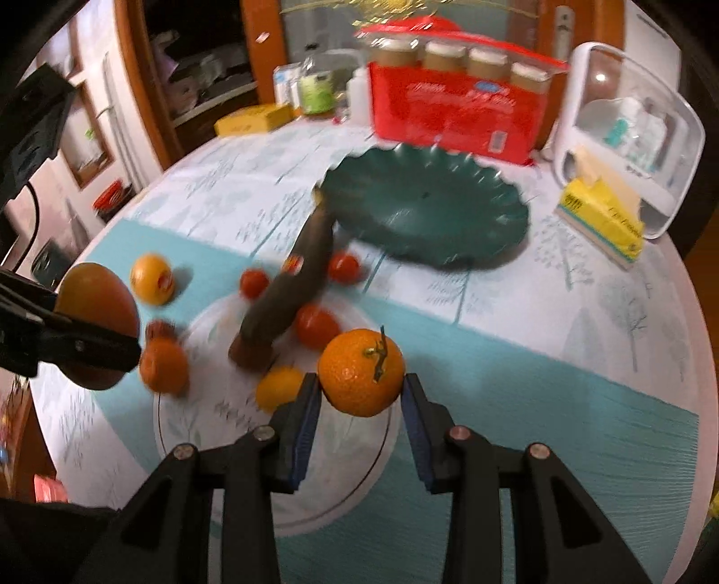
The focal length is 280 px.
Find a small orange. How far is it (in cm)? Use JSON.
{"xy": [360, 368], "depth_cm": 10.6}
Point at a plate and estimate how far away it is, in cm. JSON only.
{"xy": [428, 205], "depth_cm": 28.5}
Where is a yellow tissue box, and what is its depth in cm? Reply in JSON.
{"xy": [258, 118], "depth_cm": 47.3}
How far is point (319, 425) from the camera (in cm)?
17.0
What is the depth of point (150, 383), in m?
0.16
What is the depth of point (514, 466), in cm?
6.2
